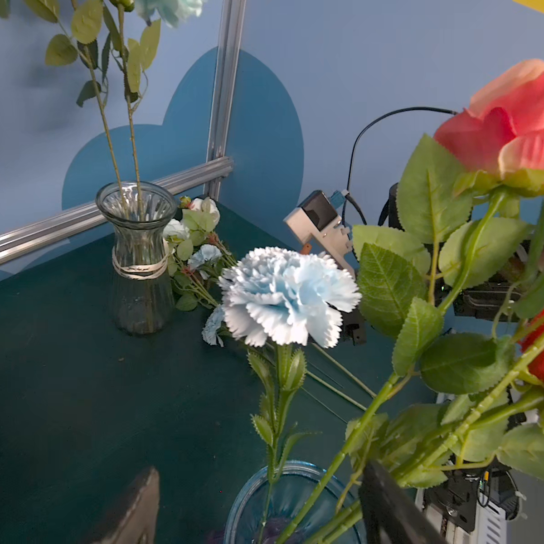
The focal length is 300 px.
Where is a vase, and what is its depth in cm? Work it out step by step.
Location: (140, 210)
Endpoints: (133, 181), (153, 331)
Size in the image = √((153 − 133)² + (331 − 181)²) = 151 px
Real size ≈ 21.6 cm
Distance = focal length × real size ÷ size in the image = 300 × 21.6 ÷ 151 = 42.9 cm
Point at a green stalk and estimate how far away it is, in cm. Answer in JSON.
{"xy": [348, 443], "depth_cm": 22.0}
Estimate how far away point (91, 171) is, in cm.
53.6
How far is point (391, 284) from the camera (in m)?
0.192
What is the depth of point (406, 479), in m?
0.191
